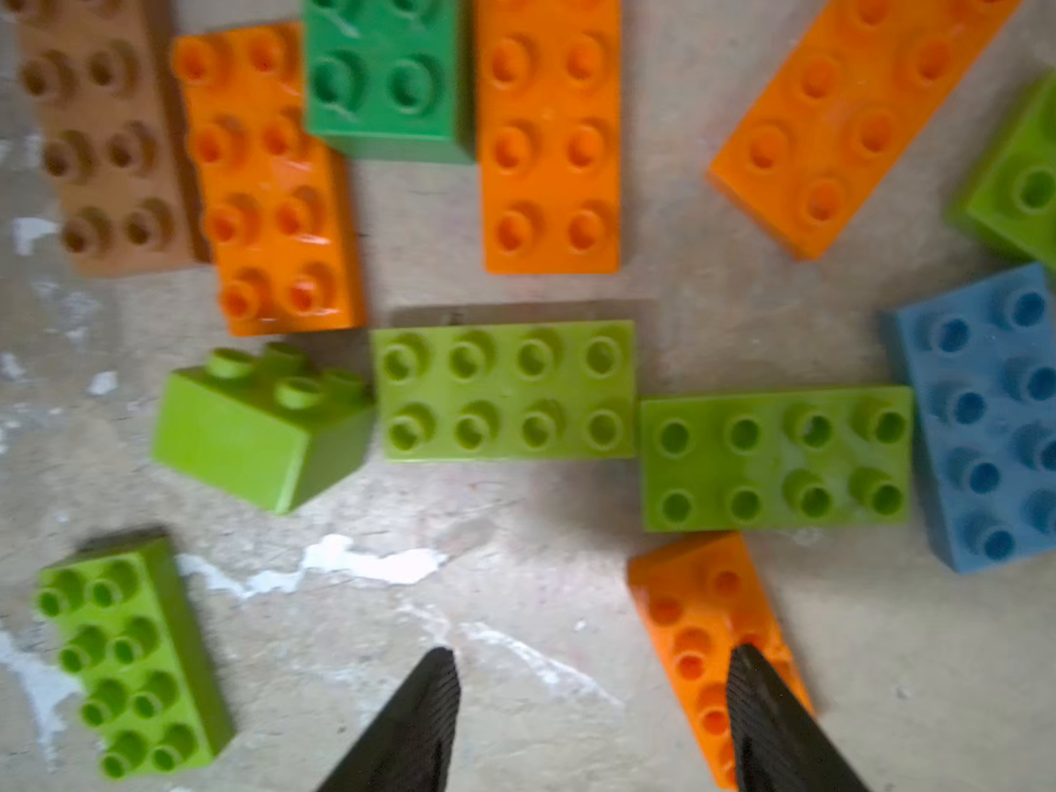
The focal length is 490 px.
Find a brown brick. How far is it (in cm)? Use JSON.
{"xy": [95, 114], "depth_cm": 11.5}
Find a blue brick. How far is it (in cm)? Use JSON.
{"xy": [989, 422], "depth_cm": 11.3}
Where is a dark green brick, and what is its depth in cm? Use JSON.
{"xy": [385, 55], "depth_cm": 10.0}
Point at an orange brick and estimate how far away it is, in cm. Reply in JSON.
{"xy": [700, 617], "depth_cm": 12.4}
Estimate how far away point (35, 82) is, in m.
0.115
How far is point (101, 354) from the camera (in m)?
0.135
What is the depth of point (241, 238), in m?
0.114
